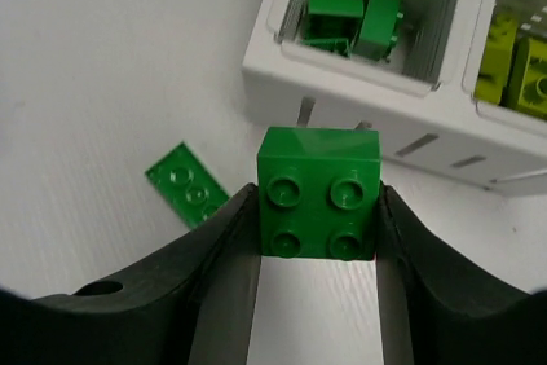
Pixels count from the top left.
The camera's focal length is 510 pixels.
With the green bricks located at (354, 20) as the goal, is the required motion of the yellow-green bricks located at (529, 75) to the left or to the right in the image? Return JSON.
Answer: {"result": "left"}
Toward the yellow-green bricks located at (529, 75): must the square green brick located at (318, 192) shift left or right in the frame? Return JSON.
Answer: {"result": "right"}
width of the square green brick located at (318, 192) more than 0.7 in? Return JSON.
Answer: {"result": true}
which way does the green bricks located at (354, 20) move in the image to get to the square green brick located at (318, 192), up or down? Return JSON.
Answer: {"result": "down"}
